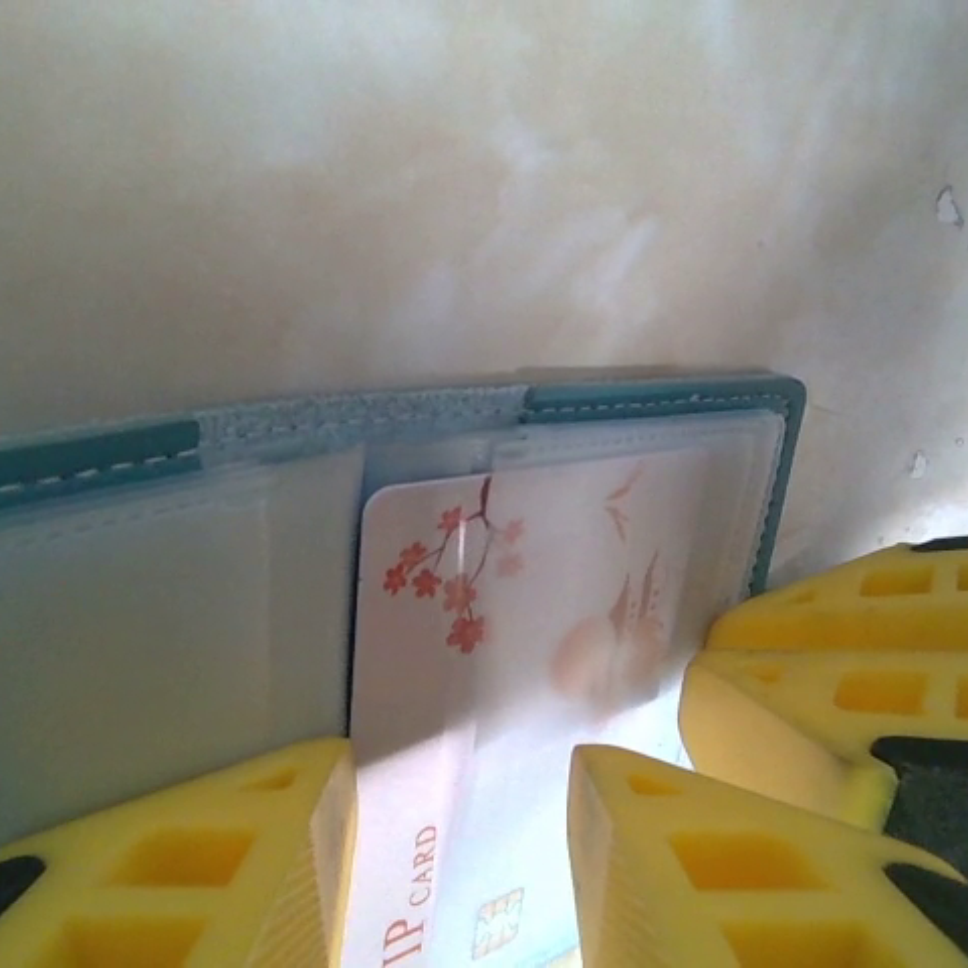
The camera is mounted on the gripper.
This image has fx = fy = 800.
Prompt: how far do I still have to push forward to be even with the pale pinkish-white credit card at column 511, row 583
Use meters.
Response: Around 0.015m

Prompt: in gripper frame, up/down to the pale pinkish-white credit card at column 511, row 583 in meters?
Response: 0.018m up

